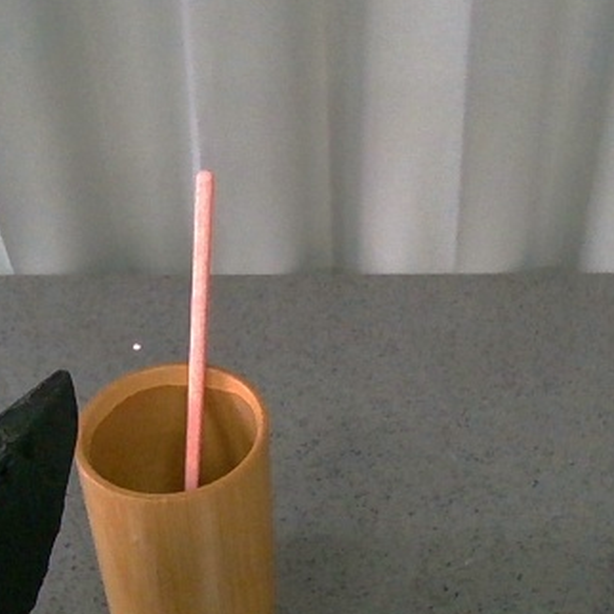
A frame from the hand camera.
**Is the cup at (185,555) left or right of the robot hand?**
Left.

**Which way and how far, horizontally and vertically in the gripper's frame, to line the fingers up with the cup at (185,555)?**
Left: 2.3 inches and down: 7.7 inches.

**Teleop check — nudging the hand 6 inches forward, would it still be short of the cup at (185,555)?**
No.

